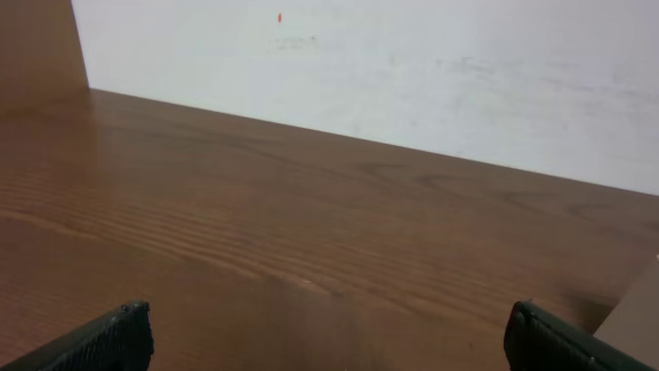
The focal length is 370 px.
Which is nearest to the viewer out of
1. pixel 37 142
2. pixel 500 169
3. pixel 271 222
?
pixel 271 222

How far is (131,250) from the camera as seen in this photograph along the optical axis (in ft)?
1.108

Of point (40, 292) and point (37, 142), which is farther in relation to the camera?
point (37, 142)

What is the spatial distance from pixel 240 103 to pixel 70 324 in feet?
1.444

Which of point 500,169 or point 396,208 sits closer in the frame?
point 396,208

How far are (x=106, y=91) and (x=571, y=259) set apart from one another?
30.38 inches

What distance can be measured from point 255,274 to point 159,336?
0.092m

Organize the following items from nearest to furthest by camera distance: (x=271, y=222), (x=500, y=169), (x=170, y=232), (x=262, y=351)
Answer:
(x=262, y=351) < (x=170, y=232) < (x=271, y=222) < (x=500, y=169)

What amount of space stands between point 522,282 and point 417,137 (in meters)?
0.291

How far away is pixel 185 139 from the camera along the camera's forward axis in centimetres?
54.5

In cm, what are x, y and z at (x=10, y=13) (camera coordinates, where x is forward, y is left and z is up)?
(51.5, 45.0, 24.3)

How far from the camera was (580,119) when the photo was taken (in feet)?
1.751

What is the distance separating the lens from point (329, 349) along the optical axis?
27.6 centimetres

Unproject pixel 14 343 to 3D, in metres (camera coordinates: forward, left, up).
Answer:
(0.248, 0.217, -0.109)

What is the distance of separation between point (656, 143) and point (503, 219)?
0.910ft

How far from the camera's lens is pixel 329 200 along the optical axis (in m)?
0.452

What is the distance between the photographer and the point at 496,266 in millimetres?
384

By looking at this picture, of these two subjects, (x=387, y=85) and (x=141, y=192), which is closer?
(x=141, y=192)

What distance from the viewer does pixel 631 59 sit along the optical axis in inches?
19.16

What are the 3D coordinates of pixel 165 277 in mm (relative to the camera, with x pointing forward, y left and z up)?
(315, 142, -80)

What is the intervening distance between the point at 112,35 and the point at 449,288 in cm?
65.0

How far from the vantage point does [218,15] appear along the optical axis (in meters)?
0.565

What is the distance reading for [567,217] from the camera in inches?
19.15
